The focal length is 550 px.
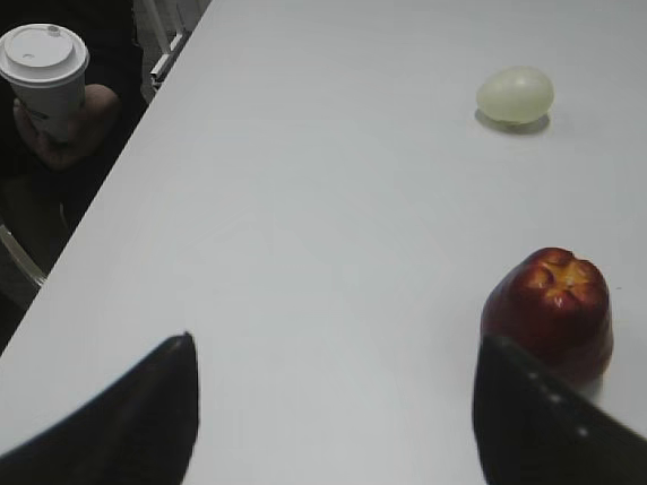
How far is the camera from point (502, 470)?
0.10 m

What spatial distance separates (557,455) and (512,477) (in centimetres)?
1.9

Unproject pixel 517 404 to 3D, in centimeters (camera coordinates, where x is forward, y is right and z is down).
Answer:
(9.8, 3.4, 2.8)

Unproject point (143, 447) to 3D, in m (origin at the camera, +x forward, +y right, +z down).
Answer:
(0.088, -0.028, 0.032)

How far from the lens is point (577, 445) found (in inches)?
3.16

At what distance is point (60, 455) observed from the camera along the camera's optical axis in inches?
2.90

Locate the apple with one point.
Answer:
(550, 310)

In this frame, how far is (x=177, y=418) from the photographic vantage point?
0.10 m

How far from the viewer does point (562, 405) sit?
0.09 m

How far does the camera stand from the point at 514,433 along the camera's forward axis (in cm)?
10.0

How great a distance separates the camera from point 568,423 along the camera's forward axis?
0.09 metres

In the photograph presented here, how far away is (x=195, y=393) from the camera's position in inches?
4.58
